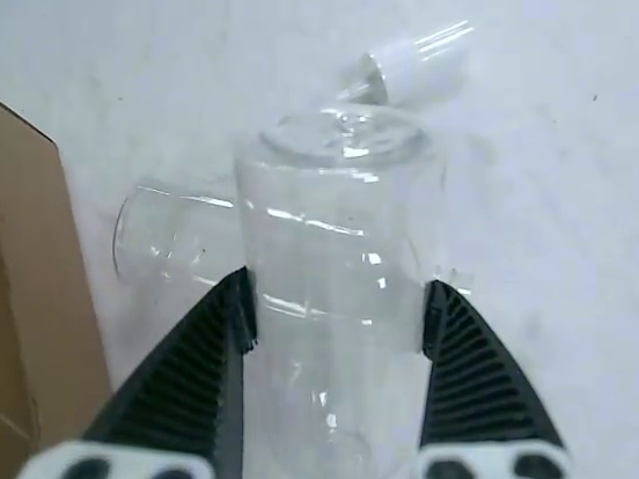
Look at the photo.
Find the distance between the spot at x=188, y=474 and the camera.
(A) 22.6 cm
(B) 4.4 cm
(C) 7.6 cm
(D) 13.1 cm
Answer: C
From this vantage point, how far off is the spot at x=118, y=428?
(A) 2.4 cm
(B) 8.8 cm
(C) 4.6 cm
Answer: B
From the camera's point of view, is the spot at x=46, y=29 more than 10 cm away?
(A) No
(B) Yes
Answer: B
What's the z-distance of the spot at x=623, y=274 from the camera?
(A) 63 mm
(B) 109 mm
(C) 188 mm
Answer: C
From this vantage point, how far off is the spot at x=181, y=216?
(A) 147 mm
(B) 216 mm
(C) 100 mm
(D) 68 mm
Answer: B
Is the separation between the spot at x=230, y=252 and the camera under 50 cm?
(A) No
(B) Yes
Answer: B
